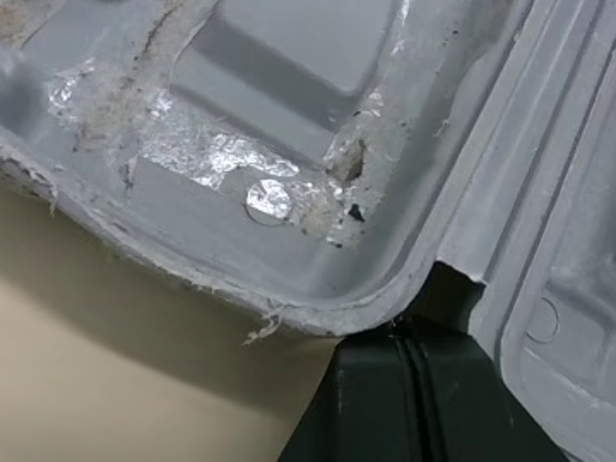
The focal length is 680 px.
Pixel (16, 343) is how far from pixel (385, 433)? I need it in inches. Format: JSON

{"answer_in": 2.3}

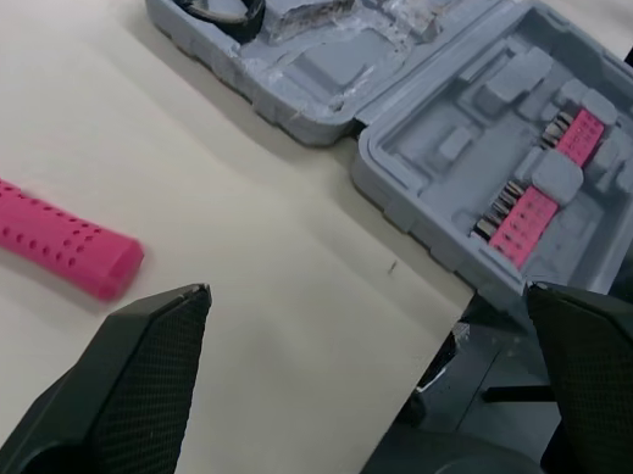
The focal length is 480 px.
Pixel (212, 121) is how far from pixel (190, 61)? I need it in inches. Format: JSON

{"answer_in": 1.4}

